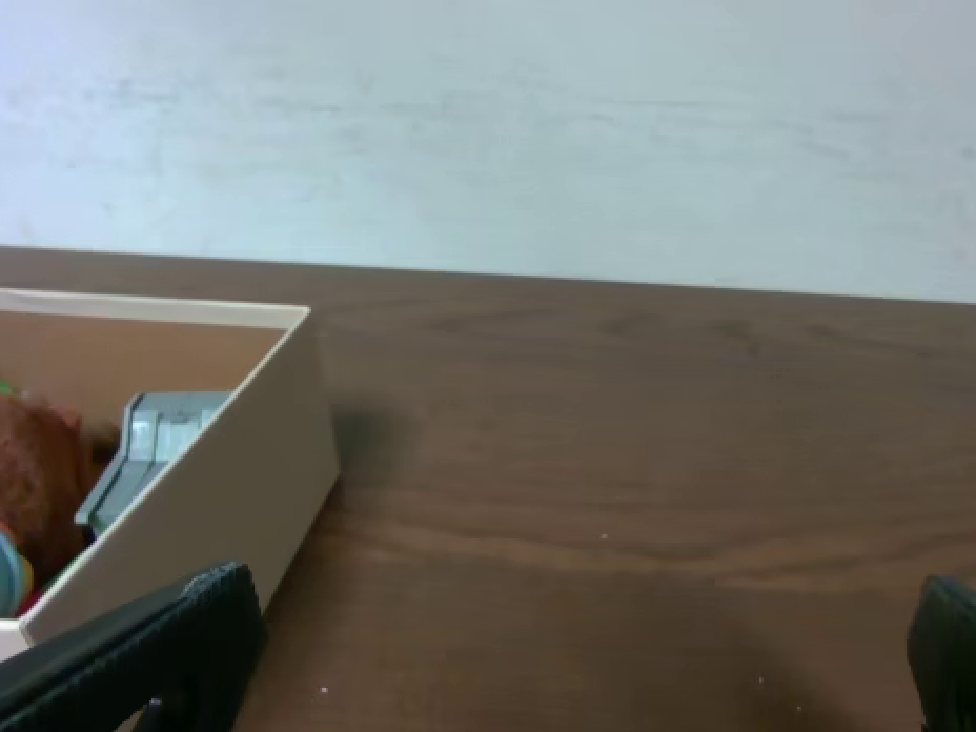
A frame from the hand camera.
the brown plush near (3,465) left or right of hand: Left
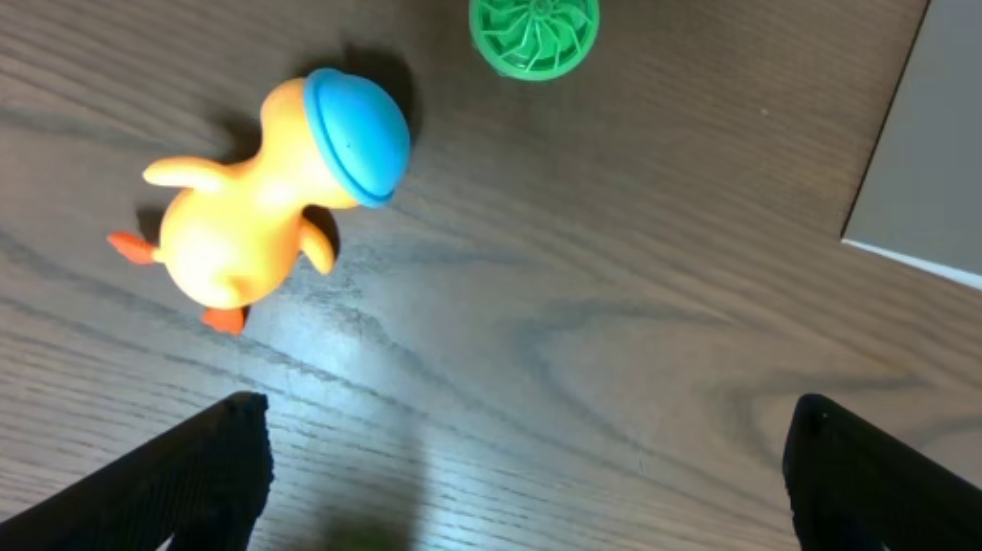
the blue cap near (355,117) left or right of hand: Left
